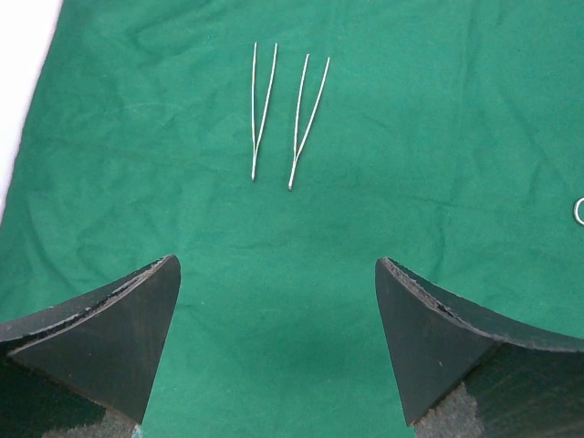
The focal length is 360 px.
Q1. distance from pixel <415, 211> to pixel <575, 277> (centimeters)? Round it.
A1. 15

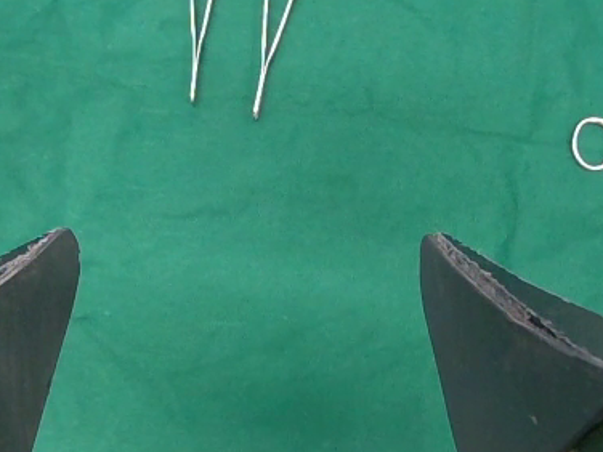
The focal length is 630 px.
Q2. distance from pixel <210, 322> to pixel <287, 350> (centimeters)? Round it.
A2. 4

